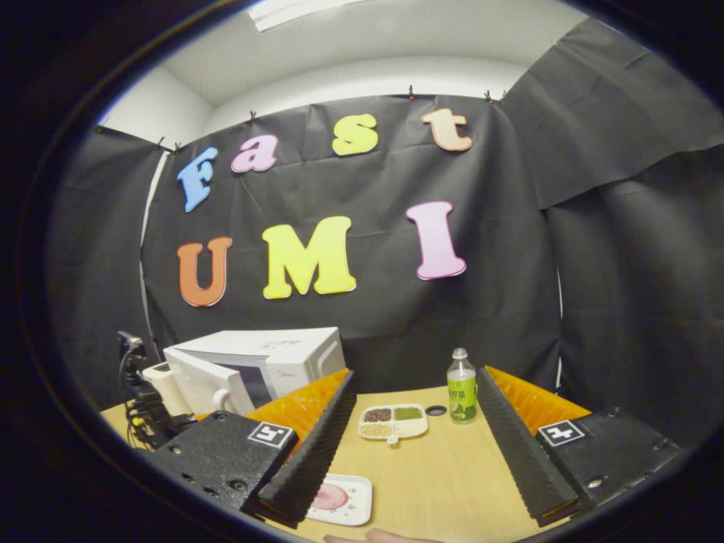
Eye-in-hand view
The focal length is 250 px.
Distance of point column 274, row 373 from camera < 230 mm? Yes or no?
no
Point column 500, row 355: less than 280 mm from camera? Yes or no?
no
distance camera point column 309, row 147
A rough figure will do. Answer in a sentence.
It's roughly 905 mm from the lens.
